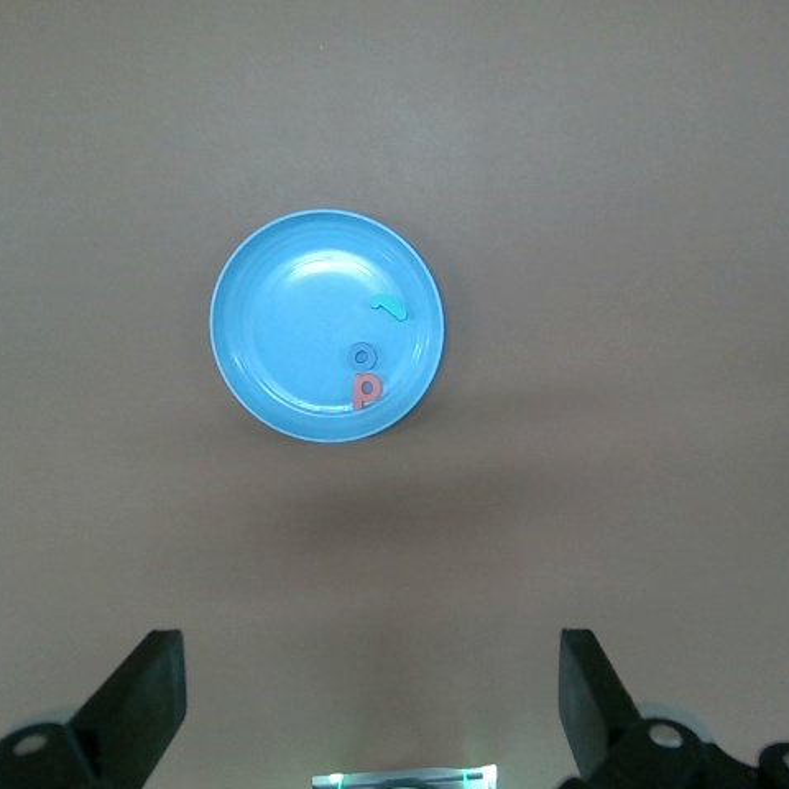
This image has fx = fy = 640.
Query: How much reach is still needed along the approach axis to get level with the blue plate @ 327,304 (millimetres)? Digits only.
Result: 401
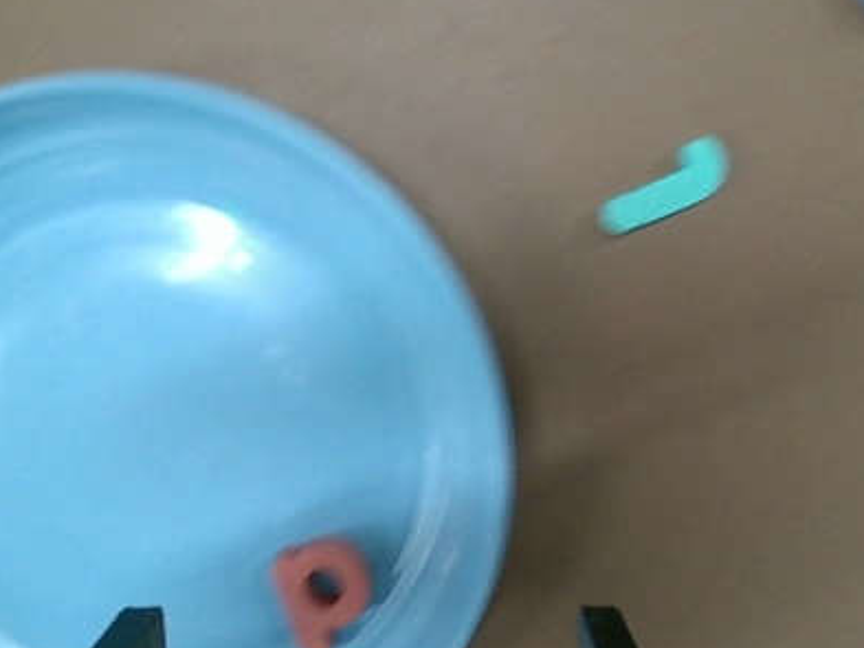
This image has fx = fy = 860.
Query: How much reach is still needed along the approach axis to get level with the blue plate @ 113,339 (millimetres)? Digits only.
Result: 72
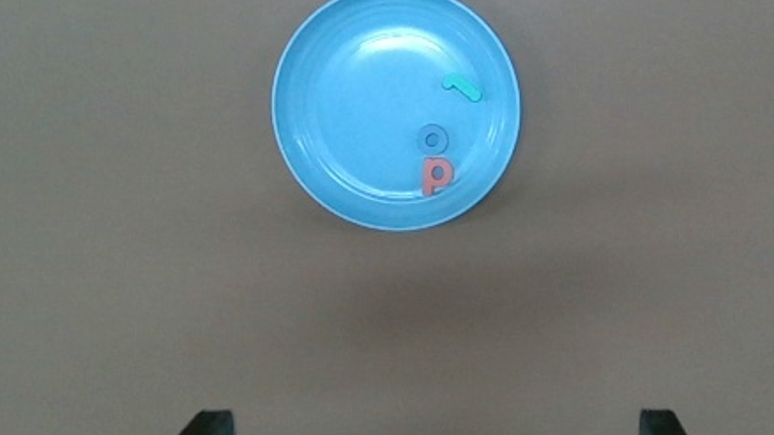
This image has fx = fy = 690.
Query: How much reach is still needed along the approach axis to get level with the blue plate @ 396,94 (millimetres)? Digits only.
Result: 408
